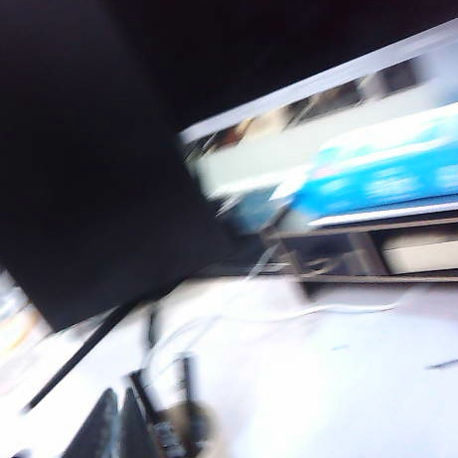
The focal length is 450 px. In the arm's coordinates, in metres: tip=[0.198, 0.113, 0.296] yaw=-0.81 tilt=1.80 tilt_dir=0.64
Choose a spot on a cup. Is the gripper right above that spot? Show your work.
Cup: pixel (185, 432)
Going straight down, the gripper lands: below the picture
Error right in the picture ≈ -0.076 m
Error up in the picture ≈ 0.228 m
Picture right, in the arm's axes = (cos(yaw), sin(yaw)) = (cos(-0.81), sin(-0.81)) = (0.689, -0.724)
Picture up, in the arm's axes = (-sin(yaw), cos(yaw)) = (0.724, 0.689)
Move = error right × picture right + error up × picture up = -0.076 × (0.689, -0.724) + 0.228 × (0.724, 0.689) = (0.113, 0.212) m
New position = tip + move = (0.198, 0.113) + (0.113, 0.212) = (0.311, 0.325) m
Distance to move = √(0.113² + 0.212²) = 0.240 m
Lined up (within 0.02 m)? 0.240 ≥ 0.02, so no
